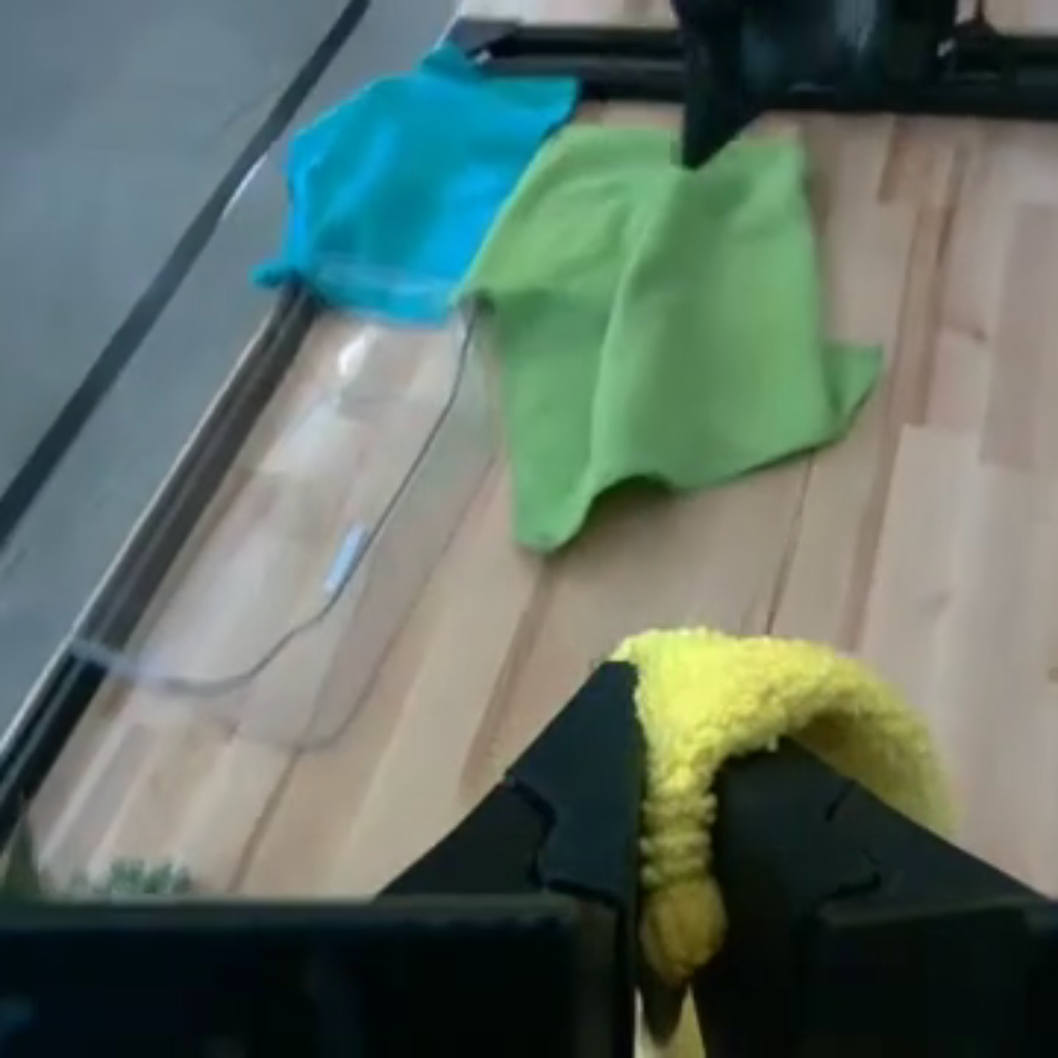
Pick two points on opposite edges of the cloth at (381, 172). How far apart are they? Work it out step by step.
Physical size ≈ 15.5 cm
Edges: (293, 147), (499, 206)
Size in the image = √((499 - 293)² + (206 - 147)²) = 214 px
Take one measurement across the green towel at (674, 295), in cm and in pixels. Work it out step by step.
Physical size ≈ 21.8 cm
Edges: (498, 362), (814, 242)
Size in the image = √((814 - 498)² + (362 - 242)²) = 338 px
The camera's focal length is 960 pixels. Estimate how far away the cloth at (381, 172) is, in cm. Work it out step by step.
Depth = focal length · physical size / size in the image = 960 · 15.5 / 214 = 69.5 cm
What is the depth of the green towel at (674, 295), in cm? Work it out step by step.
Depth = focal length · physical size / size in the image = 960 · 21.8 / 338 = 61.9 cm
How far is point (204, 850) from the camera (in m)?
0.482
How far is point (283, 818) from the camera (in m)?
0.485
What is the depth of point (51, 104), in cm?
260.0
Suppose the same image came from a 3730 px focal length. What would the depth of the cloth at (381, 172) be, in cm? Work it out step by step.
Depth = focal length · physical size / size in the image = 3730 · 15.5 / 214 = 270.2 cm
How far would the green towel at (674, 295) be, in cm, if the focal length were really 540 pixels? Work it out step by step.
Depth = focal length · physical size / size in the image = 540 · 21.8 / 338 = 34.8 cm
